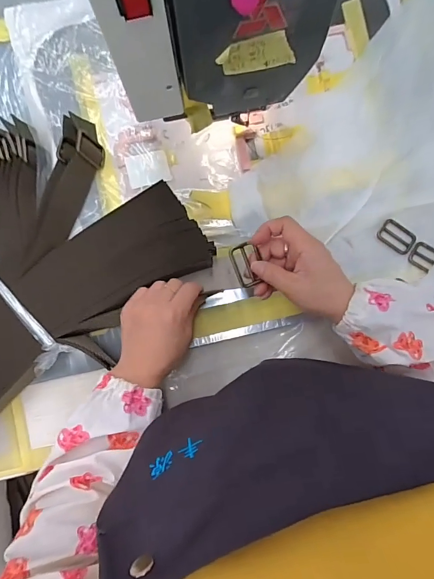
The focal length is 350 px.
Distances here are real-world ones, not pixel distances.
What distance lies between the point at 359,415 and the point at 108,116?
433 millimetres

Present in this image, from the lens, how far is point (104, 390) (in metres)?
0.327

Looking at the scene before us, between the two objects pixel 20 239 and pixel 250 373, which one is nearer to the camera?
pixel 250 373

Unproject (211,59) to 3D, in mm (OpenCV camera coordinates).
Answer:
(-4, -163, 265)

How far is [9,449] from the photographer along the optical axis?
41.0 cm

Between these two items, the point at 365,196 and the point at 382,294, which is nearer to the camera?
the point at 382,294

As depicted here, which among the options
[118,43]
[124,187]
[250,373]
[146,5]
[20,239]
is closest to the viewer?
[146,5]

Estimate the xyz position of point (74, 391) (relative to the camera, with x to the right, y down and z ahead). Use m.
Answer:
(-0.174, 0.125, 0.432)

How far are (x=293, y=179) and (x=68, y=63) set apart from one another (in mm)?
306

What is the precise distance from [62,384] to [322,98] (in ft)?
1.564

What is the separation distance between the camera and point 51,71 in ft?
1.489

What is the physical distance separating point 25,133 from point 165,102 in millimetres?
200

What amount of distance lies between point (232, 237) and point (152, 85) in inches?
7.19

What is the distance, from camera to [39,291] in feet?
1.286

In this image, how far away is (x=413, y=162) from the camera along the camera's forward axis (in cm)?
43.1

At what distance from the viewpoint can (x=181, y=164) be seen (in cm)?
44.6

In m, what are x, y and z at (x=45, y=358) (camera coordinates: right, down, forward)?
(-0.179, 0.073, 0.375)

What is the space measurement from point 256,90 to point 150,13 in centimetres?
11.1

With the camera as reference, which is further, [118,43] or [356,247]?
[356,247]

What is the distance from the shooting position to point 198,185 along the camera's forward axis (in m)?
0.442

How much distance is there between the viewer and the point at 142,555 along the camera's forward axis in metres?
0.173

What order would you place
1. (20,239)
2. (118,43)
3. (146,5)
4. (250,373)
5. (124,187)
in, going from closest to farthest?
(146,5) → (118,43) → (250,373) → (20,239) → (124,187)

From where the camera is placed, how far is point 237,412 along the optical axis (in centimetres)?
24.9
